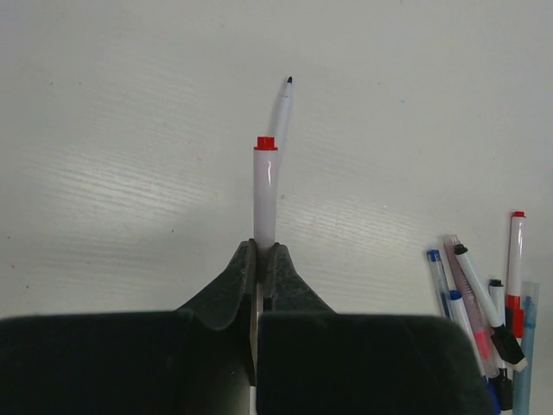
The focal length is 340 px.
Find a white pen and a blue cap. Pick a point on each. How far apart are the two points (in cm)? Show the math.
White pen: pixel (504, 341), depth ≈ 25.9 cm
Blue cap: pixel (433, 254), depth ≈ 26.1 cm
Offset across the image ≈ 8.6 cm
Depth offset = 26.1 - 25.9 = 0.2 cm
Distance = √(offset across the image² + depth offset²) = √(8.6² + 0.2²) = 8.6 cm
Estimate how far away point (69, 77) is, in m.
0.204
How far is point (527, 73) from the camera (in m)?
0.295
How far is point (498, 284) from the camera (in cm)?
27.6
